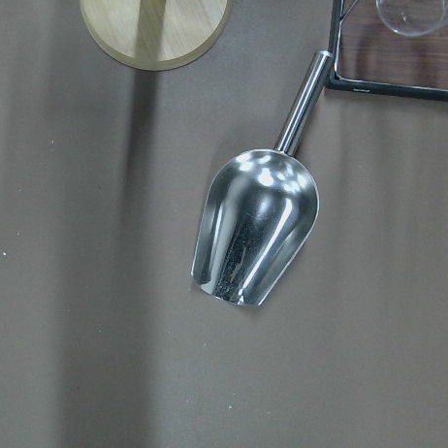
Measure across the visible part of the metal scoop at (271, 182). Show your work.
Real size ≈ 24.9 cm
Endpoints: (224, 299), (324, 51)
Size in the image = √((324 − 224)² + (299 − 51)²) = 267 px
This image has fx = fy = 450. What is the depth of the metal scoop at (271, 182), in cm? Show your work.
Distance = focal length × real size ÷ size in the image = 450 × 24.9 ÷ 267 = 42.0 cm
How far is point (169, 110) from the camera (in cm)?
44.1
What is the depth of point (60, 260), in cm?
43.7
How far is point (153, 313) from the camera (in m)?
0.432
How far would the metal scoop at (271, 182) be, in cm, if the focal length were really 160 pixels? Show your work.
Distance = focal length × real size ÷ size in the image = 160 × 24.9 ÷ 267 = 14.9 cm
